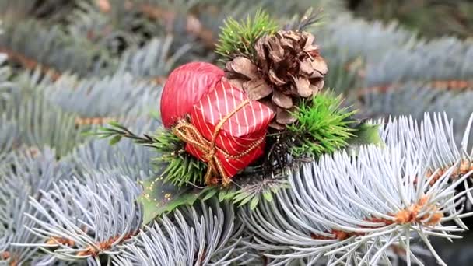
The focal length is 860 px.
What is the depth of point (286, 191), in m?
0.35
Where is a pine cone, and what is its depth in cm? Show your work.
Position in the image: (280, 72)
Edges: (242, 88), (320, 56)
Span in pixels = √((320 − 242)² + (88 − 56)²) = 84 px
Real span ≈ 3.5 cm
Distance = focal length × real span / span in pixels = 860 × 3.5 / 84 = 35.8 cm
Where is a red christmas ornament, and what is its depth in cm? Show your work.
Position in the image: (225, 131)
Edges: (205, 181), (241, 90)
Span in pixels = √((241 − 205)² + (181 − 90)²) = 98 px
Real span ≈ 4.0 cm
Distance = focal length × real span / span in pixels = 860 × 4.0 / 98 = 35.1 cm
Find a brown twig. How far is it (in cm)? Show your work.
Position in the image: (396, 218)
Edges: (310, 236), (441, 211)
Span in pixels = √((441 − 310)² + (236 − 211)²) = 133 px
Real span ≈ 4.8 cm
Distance = focal length × real span / span in pixels = 860 × 4.8 / 133 = 31.0 cm
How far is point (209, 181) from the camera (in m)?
0.35
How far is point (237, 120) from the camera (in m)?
0.34
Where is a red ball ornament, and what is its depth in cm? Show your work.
Position in the image: (187, 89)
Edges: (161, 118), (211, 64)
Span in pixels = √((211 − 161)² + (118 − 64)²) = 74 px
Real span ≈ 3.1 cm
Distance = focal length × real span / span in pixels = 860 × 3.1 / 74 = 36.0 cm
